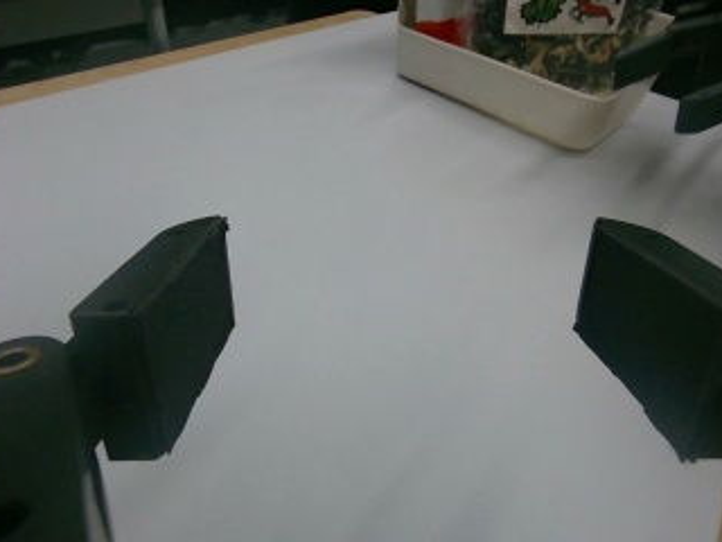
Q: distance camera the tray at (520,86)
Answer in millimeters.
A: 406 millimeters
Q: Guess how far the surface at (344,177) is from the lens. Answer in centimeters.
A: 35 centimeters
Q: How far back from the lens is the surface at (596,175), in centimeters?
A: 39 centimeters
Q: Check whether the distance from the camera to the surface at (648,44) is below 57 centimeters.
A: yes
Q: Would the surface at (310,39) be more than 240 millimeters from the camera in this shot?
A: yes
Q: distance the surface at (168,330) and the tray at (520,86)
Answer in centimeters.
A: 40 centimeters
